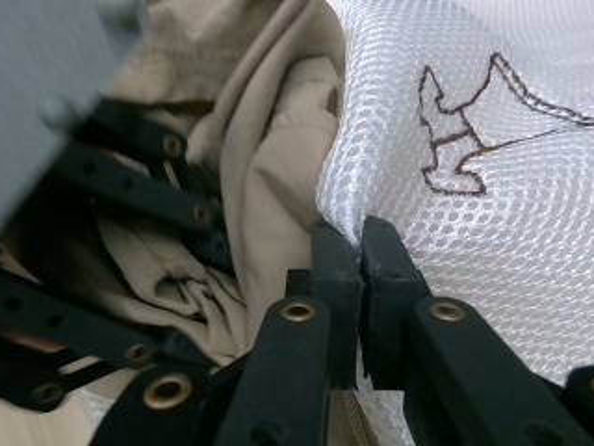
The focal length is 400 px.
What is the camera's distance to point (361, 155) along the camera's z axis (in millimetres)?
117

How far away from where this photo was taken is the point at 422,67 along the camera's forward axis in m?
0.17

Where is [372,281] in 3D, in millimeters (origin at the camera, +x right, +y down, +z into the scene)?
(15, 12, 82)

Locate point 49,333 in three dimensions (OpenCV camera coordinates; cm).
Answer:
(-7.3, 3.3, 12.2)

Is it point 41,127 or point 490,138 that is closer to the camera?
point 41,127

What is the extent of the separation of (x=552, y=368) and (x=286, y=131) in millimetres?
128

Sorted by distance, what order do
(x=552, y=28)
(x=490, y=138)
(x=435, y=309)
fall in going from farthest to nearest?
1. (x=552, y=28)
2. (x=490, y=138)
3. (x=435, y=309)

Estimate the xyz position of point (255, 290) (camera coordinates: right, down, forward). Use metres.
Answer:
(-0.014, 0.022, 0.133)

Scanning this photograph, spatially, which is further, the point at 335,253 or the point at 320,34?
the point at 320,34

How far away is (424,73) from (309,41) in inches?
1.98

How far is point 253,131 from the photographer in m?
0.14

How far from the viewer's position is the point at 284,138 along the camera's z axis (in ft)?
0.43

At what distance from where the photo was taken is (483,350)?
0.205 feet

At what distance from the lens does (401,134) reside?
14.9 cm

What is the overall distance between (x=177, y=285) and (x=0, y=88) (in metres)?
0.09

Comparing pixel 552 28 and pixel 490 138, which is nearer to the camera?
pixel 490 138

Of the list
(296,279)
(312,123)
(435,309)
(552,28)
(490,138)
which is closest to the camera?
(435,309)

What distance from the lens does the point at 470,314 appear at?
71mm

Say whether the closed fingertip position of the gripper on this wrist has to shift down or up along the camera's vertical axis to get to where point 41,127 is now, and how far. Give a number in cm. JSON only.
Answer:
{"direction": "up", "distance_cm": 3.1}

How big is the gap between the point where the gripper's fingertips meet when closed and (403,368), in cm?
3.8

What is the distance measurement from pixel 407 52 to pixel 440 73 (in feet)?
0.06

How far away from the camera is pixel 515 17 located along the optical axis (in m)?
0.26

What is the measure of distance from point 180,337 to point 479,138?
0.482 feet

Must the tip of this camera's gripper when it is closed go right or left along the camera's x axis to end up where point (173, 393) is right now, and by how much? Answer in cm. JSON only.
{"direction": "left", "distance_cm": 3.2}

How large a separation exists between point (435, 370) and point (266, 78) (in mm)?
115

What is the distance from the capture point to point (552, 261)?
14.6 centimetres

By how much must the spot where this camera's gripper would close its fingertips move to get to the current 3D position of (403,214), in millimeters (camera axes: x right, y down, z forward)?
(24, -11, 29)
